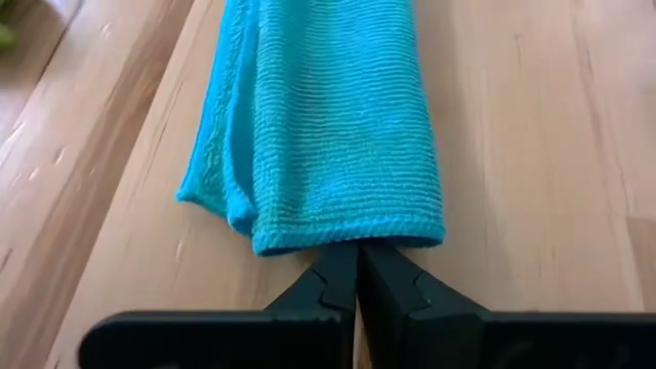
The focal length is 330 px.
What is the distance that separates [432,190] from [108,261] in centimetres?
9.5

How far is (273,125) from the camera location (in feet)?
0.32

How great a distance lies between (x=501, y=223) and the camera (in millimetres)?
106

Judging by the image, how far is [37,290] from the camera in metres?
0.09

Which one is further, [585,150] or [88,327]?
[585,150]

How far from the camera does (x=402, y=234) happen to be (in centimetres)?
8.5

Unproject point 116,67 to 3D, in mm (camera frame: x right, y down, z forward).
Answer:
(-77, -43, 118)

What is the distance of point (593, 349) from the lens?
36 millimetres

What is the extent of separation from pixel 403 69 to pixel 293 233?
62 mm

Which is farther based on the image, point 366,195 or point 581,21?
point 581,21

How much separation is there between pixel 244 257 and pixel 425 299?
5.5 centimetres

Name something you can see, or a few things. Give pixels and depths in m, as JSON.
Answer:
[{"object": "towel", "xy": [323, 122], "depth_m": 0.101}]

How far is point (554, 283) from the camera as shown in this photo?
4.01 inches

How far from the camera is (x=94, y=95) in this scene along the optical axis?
11.3 centimetres

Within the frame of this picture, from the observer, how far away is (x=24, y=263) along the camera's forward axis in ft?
0.31

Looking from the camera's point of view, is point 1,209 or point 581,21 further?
point 581,21

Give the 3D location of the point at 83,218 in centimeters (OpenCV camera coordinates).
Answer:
(-7.4, 0.9, 9.9)

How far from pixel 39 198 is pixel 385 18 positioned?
0.407 ft
